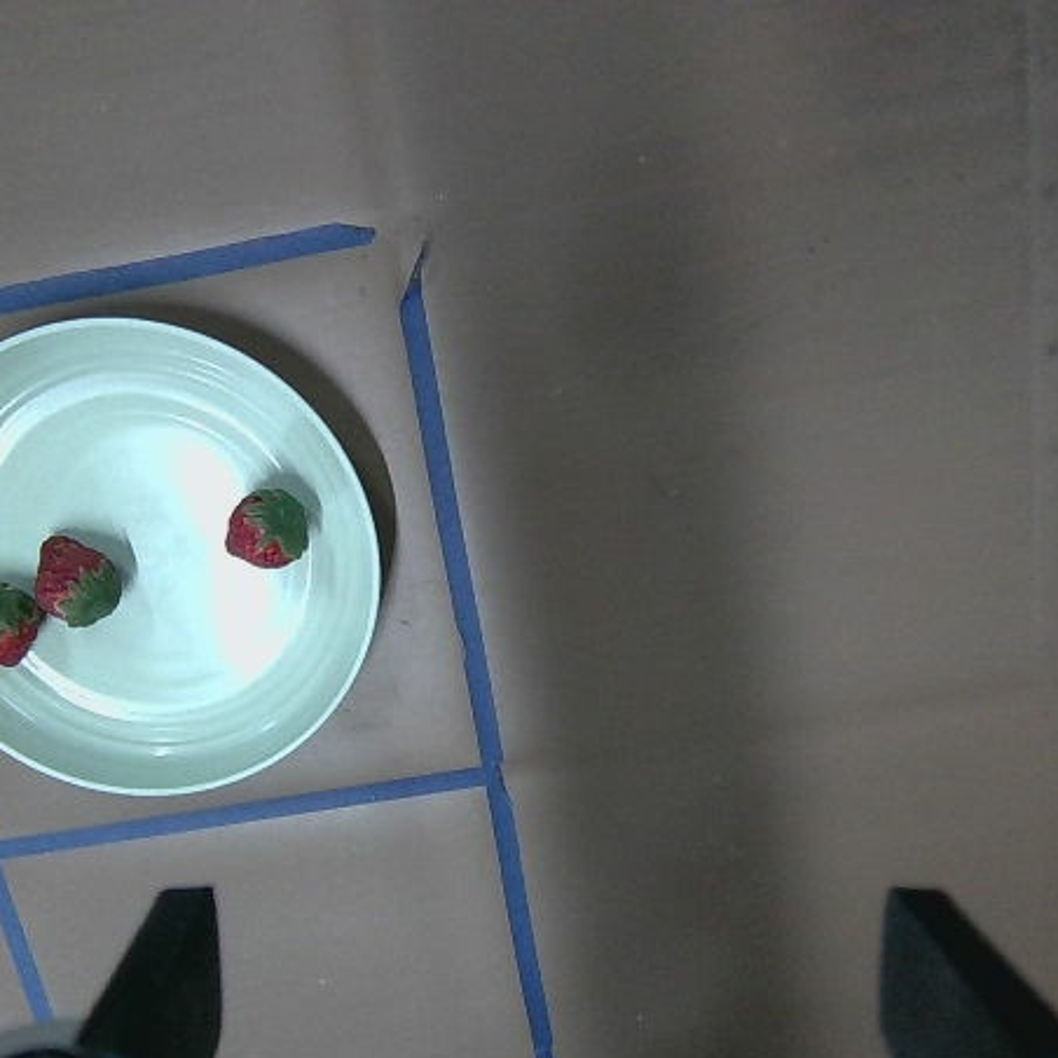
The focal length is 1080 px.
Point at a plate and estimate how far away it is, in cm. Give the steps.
Pixel: (148, 424)
Edge pixels: (131, 319), (131, 794)
Apparent size = 794 − 319 = 475 px
Real size ≈ 19.7 cm
Distance from the camera = focal length × real size / apparent size = 1080 × 19.7 / 475 = 44.8 cm
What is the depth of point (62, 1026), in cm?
52.0
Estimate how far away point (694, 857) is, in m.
0.490
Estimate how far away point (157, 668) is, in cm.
46.0
